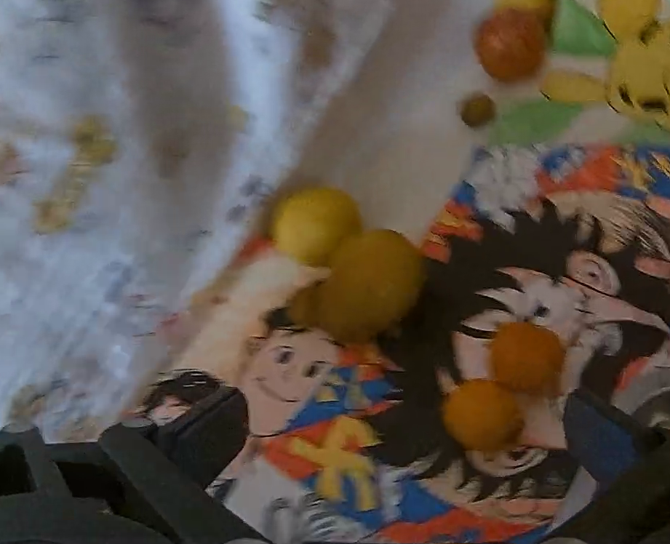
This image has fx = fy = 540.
From where the picture was taken, the point at (44, 114) is about 257 mm away.
From where the picture was taken, the point at (249, 343) is about 375 mm away.
From where the picture was taken, the point at (324, 57) is about 358 mm away.
From where the picture was taken, the point at (208, 202) is about 352 mm away.
From where the picture was taken, the point at (546, 139) is about 357 mm away.
From where the picture was taken, the point at (217, 196) is about 356 mm away.
The camera's distance to the point at (97, 235) comes out to 298 mm.
